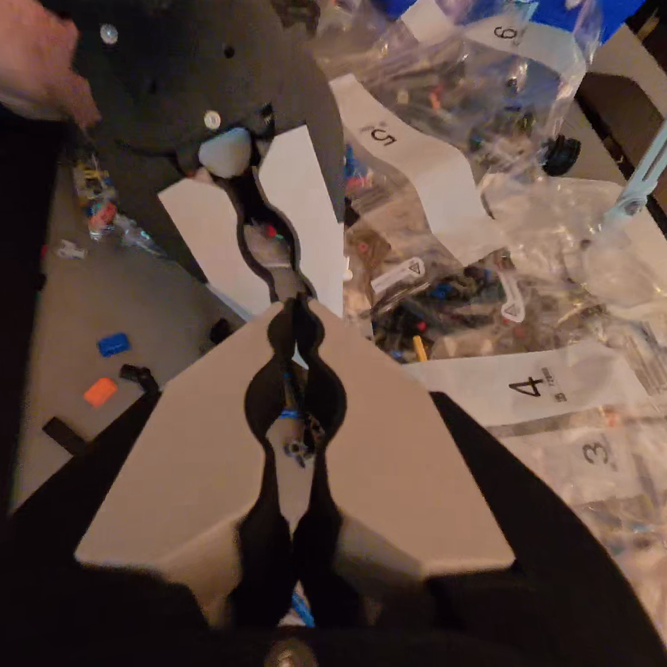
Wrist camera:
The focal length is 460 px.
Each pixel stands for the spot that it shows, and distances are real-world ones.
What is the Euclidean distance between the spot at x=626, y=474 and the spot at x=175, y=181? 26.7 centimetres.
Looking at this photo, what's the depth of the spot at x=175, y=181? 17.7 centimetres.
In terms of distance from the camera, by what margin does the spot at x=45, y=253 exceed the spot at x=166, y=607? 20.7 centimetres.
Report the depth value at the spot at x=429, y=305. 28.8 centimetres.
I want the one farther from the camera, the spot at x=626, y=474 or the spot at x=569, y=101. The spot at x=569, y=101.
